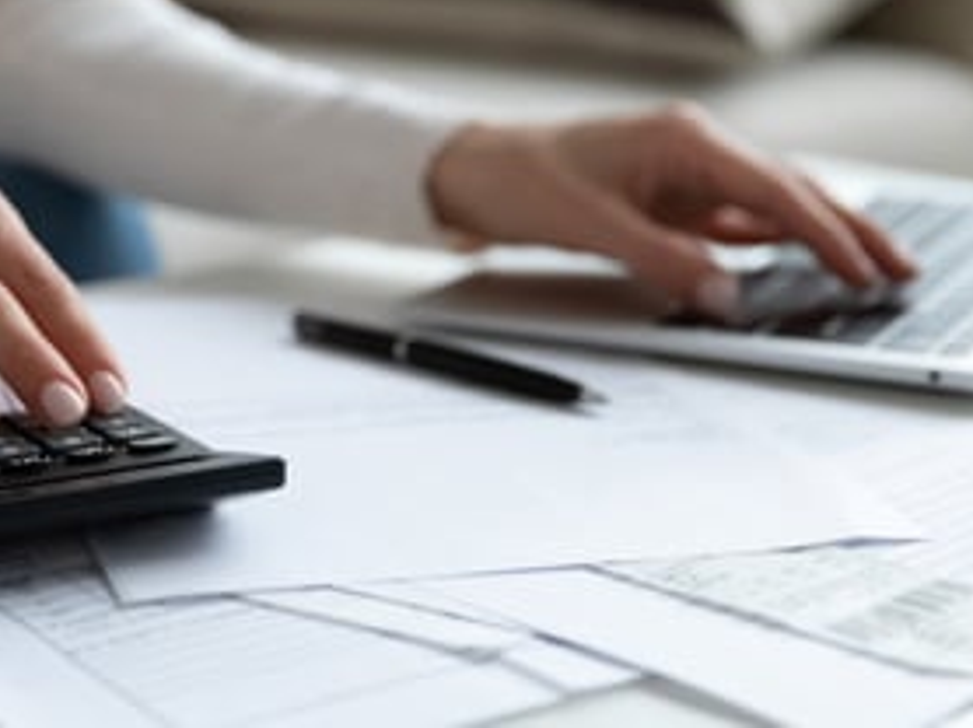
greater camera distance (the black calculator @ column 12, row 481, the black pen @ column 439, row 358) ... The black pen.
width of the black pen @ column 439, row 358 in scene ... 1 centimetre.
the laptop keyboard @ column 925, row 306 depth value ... 121 centimetres.
